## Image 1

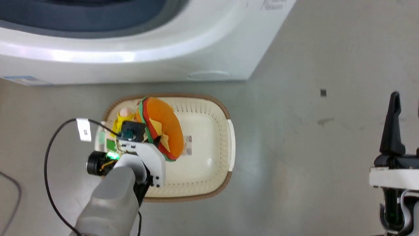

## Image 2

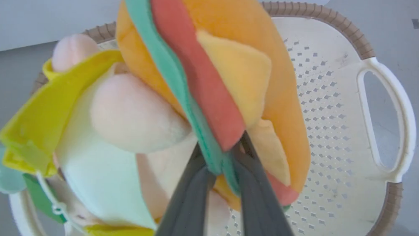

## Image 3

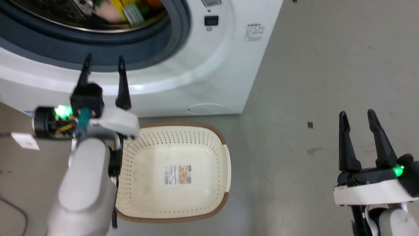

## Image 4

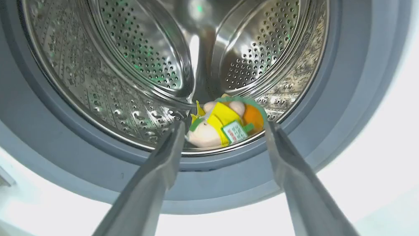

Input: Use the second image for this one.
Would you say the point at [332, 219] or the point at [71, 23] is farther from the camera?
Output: point at [71, 23]
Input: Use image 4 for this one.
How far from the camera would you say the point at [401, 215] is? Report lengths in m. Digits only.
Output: 0.213
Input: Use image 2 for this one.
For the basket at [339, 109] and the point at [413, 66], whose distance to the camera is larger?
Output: point at [413, 66]
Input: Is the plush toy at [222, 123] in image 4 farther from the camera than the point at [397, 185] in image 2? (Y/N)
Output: Y
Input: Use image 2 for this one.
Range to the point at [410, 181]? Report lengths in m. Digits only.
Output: 0.318
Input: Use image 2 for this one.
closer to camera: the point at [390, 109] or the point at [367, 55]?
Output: point at [367, 55]
